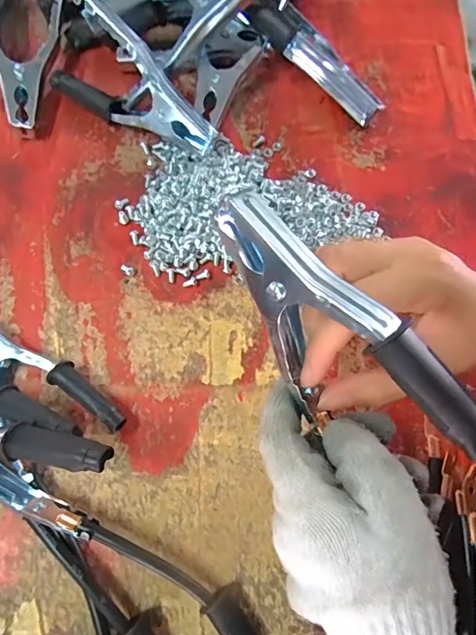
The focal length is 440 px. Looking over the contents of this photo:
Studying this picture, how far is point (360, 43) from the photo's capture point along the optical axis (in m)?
0.448

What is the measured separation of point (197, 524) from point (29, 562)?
0.116 meters

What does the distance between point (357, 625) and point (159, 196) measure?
12.55 inches

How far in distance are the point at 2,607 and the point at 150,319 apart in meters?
0.223

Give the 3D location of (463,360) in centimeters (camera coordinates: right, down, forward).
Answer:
(10.9, 2.2, 21.5)

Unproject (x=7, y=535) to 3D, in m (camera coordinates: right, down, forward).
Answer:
(-0.159, 0.151, 0.283)

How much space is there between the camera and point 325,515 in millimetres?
180

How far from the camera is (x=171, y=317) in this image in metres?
0.342

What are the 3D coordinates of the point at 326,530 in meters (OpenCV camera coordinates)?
(0.037, 0.090, 0.177)

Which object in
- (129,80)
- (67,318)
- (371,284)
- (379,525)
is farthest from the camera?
(129,80)

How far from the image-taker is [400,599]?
0.165 meters

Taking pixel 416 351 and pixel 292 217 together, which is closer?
pixel 416 351

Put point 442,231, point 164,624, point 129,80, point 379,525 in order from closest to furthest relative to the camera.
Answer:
point 379,525, point 164,624, point 442,231, point 129,80

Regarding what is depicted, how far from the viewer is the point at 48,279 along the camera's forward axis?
350mm

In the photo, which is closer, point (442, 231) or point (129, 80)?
point (442, 231)

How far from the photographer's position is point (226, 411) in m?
0.318

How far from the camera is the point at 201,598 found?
0.848 feet

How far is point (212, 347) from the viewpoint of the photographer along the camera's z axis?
0.335m

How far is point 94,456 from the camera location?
0.227m

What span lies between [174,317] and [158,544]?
0.165 metres

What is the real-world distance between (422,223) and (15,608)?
42.0 centimetres

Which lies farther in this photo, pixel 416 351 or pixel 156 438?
pixel 156 438

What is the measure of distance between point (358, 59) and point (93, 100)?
0.244 m
